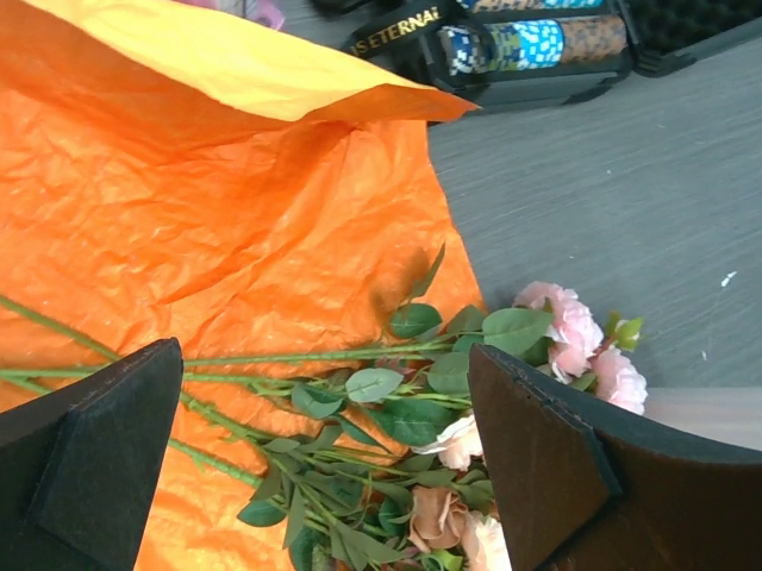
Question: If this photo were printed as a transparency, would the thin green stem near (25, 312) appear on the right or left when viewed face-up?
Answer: Left

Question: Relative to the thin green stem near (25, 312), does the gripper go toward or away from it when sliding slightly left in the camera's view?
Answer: Toward

